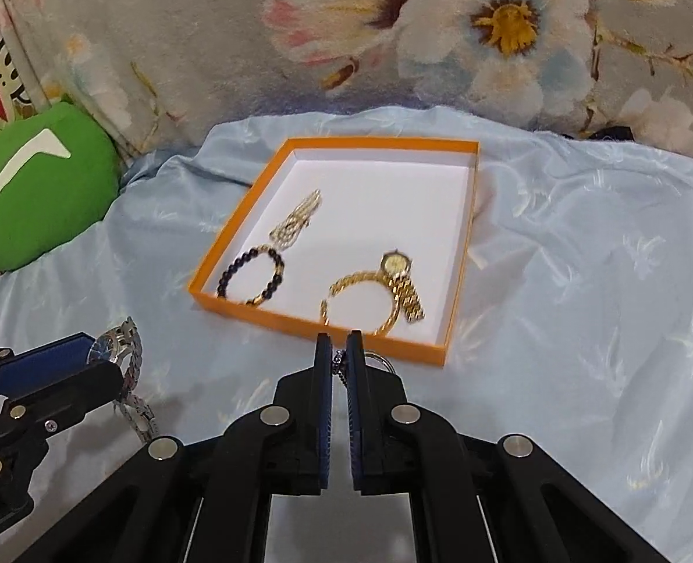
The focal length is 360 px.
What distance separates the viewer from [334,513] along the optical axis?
0.17 meters

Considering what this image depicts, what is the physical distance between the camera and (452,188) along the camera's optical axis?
31.2cm

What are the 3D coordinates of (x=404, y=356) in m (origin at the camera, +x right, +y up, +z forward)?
(0.037, -0.048, 0.225)

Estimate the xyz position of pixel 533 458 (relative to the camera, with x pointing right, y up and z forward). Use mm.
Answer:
(41, -39, 65)

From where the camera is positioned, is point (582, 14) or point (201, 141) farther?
point (201, 141)

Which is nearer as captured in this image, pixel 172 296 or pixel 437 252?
pixel 437 252

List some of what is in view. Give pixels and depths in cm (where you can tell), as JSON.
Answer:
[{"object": "thin chain", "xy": [337, 361]}, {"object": "gold watch", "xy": [395, 267], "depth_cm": 27.0}]

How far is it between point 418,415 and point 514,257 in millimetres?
214

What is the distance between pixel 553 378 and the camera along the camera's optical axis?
19.5cm

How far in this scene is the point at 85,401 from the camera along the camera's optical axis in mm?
104

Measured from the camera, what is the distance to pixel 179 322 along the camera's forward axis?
0.941 ft

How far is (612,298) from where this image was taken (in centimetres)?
21.5

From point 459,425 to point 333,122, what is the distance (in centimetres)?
32.3

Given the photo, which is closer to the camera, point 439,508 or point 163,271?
point 439,508

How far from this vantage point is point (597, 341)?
0.20 m

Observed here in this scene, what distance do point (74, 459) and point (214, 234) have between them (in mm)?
272

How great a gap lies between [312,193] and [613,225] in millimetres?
284

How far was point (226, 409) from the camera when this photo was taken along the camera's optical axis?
8.80 inches
